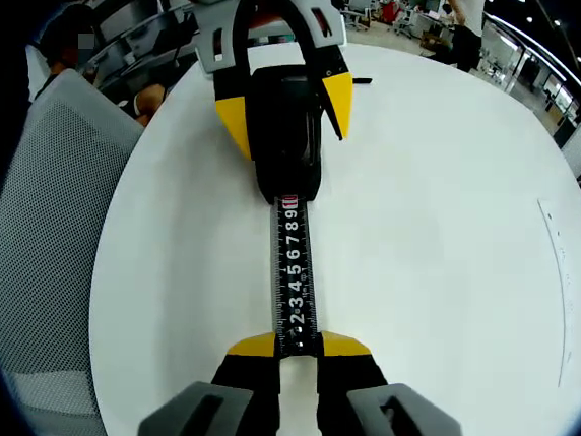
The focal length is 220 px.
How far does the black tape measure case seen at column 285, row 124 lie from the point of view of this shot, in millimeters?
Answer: About 117 mm
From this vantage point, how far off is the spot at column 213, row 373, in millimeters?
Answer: About 108 mm
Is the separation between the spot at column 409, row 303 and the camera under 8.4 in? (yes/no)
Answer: Yes
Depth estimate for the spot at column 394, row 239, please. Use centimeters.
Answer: About 14.3 cm
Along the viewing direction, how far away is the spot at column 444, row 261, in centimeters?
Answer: About 13.1 cm
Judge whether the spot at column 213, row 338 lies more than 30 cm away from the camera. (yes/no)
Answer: No
